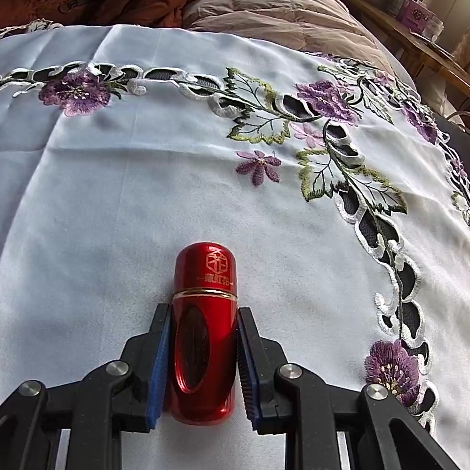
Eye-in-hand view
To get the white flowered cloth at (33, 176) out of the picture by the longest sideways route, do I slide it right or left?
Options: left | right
right
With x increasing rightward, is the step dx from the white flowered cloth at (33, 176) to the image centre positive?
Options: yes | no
yes
